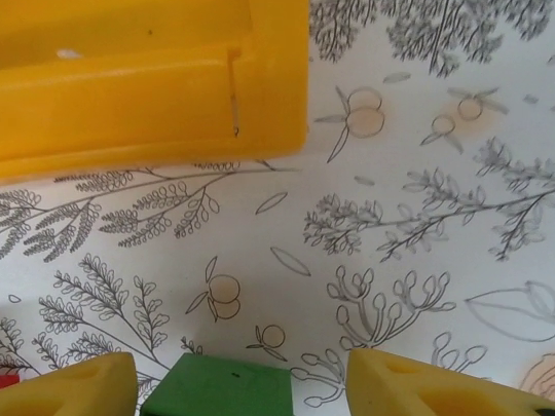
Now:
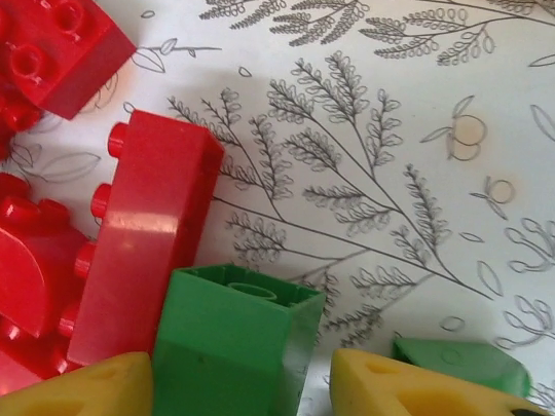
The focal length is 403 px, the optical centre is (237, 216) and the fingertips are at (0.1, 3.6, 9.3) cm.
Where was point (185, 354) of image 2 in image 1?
out of view
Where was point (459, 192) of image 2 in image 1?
[236, 349]
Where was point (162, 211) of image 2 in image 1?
out of view
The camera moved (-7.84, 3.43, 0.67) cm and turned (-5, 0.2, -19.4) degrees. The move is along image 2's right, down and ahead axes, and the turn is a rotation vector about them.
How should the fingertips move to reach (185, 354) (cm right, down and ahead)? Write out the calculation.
In image 1: out of view, so can't triangulate
Estimated depth: about 9.0 cm
Right of the camera = (x - centre x) * depth / focal length = (185 - 237) * 9.0 / 403 = -1.2 cm
Down from the camera = (y - centre y) * depth / focal length = (354 - 216) * 9.0 / 403 = 3.1 cm
From the fingertips = (right, down, depth) - fingertips = (-1.2, 3.1, 9.0) - (0.1, 3.6, 9.3) = (-1.3, -0.5, -0.3) cm
Would the fingertips close on that exact spot? yes
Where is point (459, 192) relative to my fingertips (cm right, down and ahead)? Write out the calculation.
In image 1: (236, 349)
Lens distortion: small
Corrected for the turn = (236, 349) rotated by (5, -0.2, 19.4) degrees = (197, 304)
Disparity in x = 197 - 459 = -262 px
Pixels from centre = 197 - 237 = -40 px
Depth = (focal length * move right - pixels from centre * move ahead) / disparity = (403 * (-7.84) - (-40) * 0.67) / (-262) = (-3159.52 - (-26.8)) / (-262) = -3132.72 / (-262) = 12.0 cm
Right of the camera = (x - centre x) * depth / focal length = (459 - 237) * 12.0 / 403 = 6.6 cm
Down from the camera = (y - centre y) * depth / focal length = (192 - 216) * 12.0 / 403 = -0.7 cm
From the fingertips = (right, down, depth) - fingertips = (6.6, -0.7, 12.0) - (0.1, 3.6, 9.3) = (6.5, -4.3, 2.7) cm
Would the fingertips close on that exact spot? no
